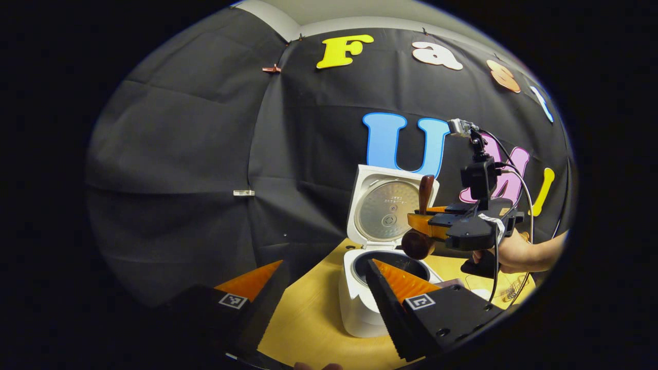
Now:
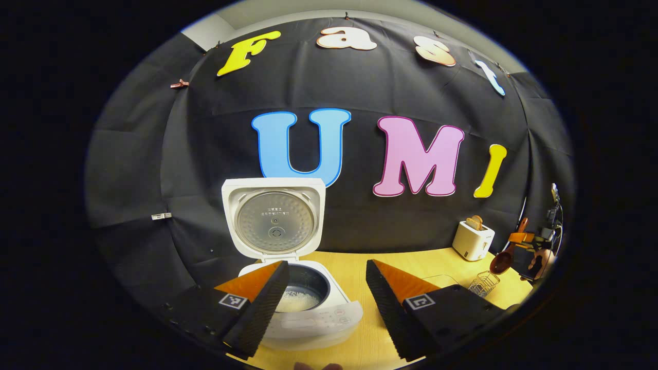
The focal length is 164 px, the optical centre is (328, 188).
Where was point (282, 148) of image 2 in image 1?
[391, 147]
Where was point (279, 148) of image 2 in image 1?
[387, 146]
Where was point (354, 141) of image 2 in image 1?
[451, 150]
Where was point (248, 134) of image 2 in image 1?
[357, 128]
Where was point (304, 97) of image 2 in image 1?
[413, 105]
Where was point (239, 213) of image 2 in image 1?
[366, 197]
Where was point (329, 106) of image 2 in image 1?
[434, 117]
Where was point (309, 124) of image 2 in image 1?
[417, 129]
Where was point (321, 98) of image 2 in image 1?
[427, 109]
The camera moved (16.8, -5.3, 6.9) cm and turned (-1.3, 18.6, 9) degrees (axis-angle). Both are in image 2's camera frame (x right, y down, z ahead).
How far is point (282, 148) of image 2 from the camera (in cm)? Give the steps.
Same point in image 1: (391, 147)
Lens distortion: too large to triangulate
Depth: about 52.3 cm
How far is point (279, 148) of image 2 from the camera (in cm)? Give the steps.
Same point in image 1: (387, 146)
Lens distortion: too large to triangulate
Depth: about 52.2 cm
